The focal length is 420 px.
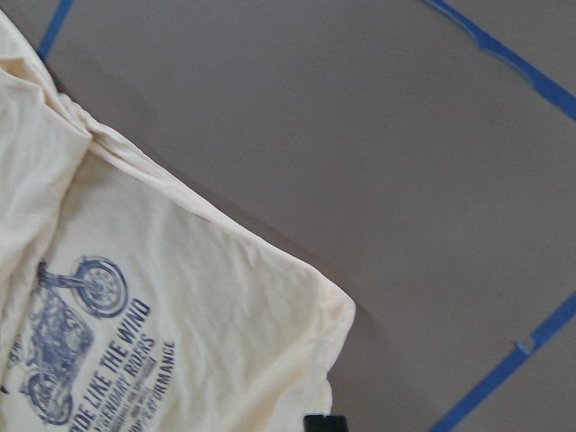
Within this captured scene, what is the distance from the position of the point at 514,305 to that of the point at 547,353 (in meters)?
0.037

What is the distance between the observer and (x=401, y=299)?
0.281m

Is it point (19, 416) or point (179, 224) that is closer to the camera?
point (179, 224)

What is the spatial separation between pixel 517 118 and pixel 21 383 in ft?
1.478

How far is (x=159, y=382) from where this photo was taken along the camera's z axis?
0.332 metres

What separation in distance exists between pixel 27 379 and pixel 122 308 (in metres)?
0.130

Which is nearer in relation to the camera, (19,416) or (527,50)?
(527,50)

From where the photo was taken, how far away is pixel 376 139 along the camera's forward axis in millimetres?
269

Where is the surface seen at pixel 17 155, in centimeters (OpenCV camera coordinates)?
(-22.1, -4.8, 33.8)

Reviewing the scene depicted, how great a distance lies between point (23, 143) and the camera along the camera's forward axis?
1.101 feet

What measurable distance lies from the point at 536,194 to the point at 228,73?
0.213 m

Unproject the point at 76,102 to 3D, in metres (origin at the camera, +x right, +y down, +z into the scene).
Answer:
(-0.164, -0.087, 0.321)

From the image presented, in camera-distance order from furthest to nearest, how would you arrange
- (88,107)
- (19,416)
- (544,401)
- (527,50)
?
(19,416) > (88,107) > (544,401) > (527,50)

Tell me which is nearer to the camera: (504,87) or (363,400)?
(504,87)

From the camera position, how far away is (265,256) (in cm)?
29.9

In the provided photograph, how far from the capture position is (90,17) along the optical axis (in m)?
0.305

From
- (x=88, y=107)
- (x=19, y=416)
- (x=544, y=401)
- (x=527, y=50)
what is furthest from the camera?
(x=19, y=416)

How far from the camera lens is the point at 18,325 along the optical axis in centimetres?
36.3

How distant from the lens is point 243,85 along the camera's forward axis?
0.935ft

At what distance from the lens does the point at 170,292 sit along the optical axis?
323mm

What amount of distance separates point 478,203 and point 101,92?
0.913ft

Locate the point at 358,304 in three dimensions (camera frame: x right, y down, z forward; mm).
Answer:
(48, 63, 289)

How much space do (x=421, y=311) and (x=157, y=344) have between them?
202 mm
